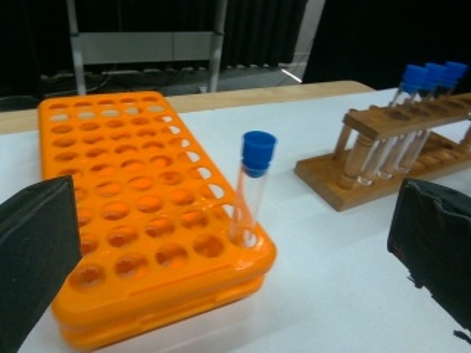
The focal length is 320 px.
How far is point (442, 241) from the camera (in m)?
0.070
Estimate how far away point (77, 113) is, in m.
0.297
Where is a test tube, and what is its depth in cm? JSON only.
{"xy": [258, 141], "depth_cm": 15.4}
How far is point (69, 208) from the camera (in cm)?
8.2
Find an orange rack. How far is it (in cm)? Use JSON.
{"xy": [162, 269], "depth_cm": 16.9}
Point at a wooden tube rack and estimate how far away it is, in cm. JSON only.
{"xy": [330, 172], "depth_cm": 32.0}
